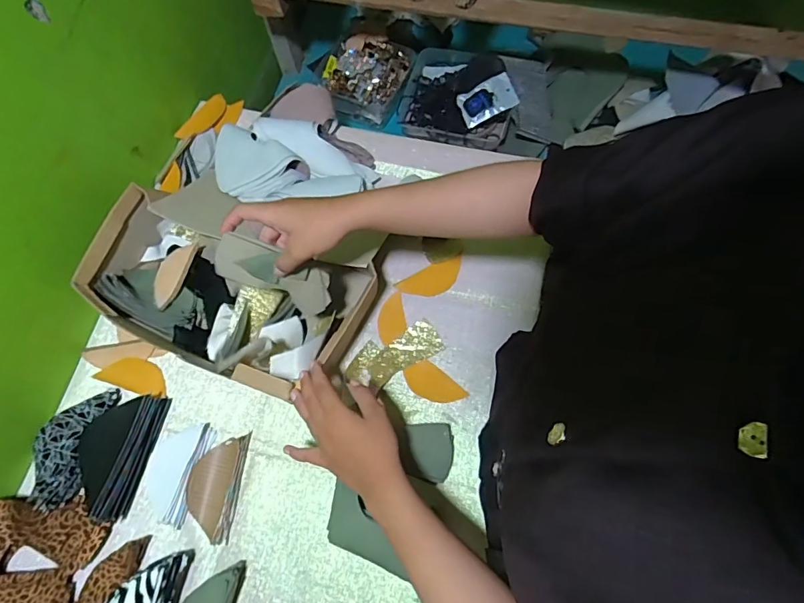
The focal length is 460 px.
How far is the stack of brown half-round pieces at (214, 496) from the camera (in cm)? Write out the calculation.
Edges: (233, 438), (212, 544)
Physical span ≈ 13.5 cm
Span in pixels = √((233 - 212)² + (544 - 438)²) = 108 px
Distance from the camera = focal length × physical span / span in pixels = 460 × 13.5 / 108 = 57.5 cm
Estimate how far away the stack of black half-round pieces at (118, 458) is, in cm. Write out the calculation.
Edges: (149, 394), (97, 521)
Physical span ≈ 17.2 cm
Span in pixels = √((149 - 97)² + (521 - 394)²) = 137 px
Distance from the camera = focal length × physical span / span in pixels = 460 × 17.2 / 137 = 57.8 cm
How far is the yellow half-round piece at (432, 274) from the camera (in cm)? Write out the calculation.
Edges: (399, 291), (461, 257)
Physical span ≈ 10.2 cm
Span in pixels = √((461 - 399)² + (291 - 257)²) = 71 px
Distance from the camera = focal length × physical span / span in pixels = 460 × 10.2 / 71 = 66.1 cm
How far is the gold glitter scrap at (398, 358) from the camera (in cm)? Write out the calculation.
Edges: (348, 381), (434, 327)
Physical span ≈ 13.7 cm
Span in pixels = √((434 - 348)² + (381 - 327)²) = 102 px
Distance from the camera = focal length × physical span / span in pixels = 460 × 13.7 / 102 = 61.8 cm
